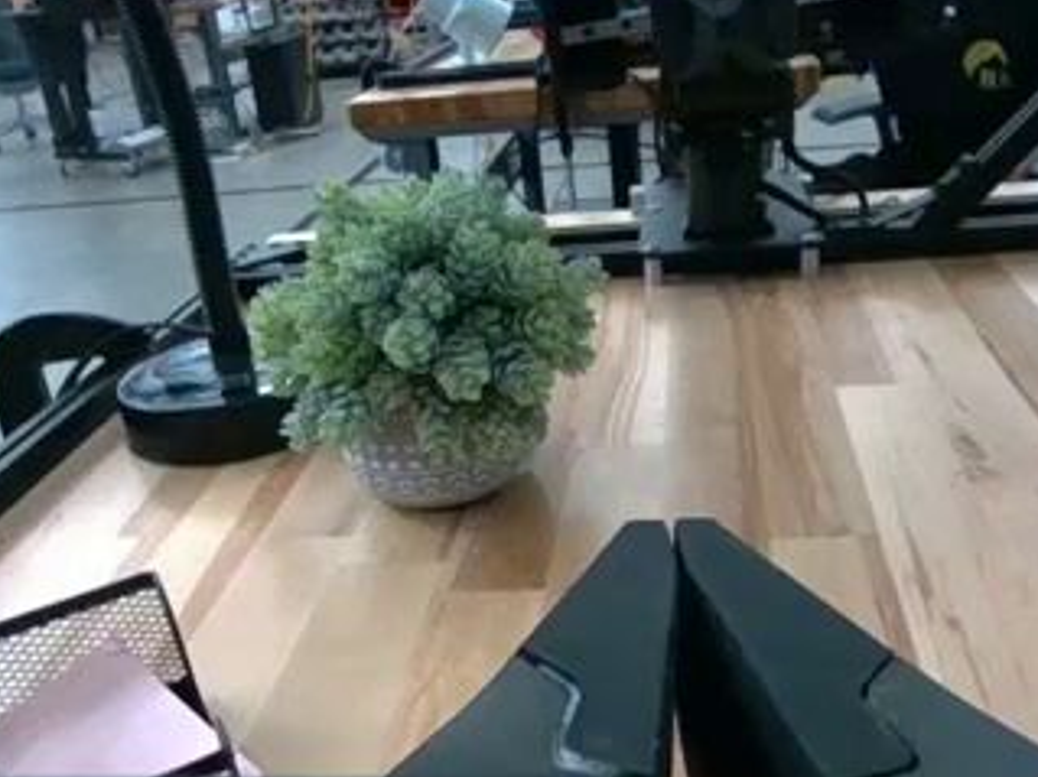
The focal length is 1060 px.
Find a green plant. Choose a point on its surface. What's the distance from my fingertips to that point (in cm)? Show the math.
Where the fingertips would meet: at (690, 577), depth ≈ 11.0 cm
Green plant: at (431, 323), depth ≈ 40.4 cm
Forward = object depth − fingertip depth = 40.4 − 11.0 = 29.4 cm
Right of the fingertips ≈ -7.2 cm
Down from the fingertips ≈ -4.6 cm
Straight-line distance = √(forward² + right² + down²) = √(29.4² + (-7.2)² + (-4.6)²) = 30.6 cm
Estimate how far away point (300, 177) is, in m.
4.832
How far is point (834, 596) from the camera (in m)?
0.388
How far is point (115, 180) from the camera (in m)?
5.149
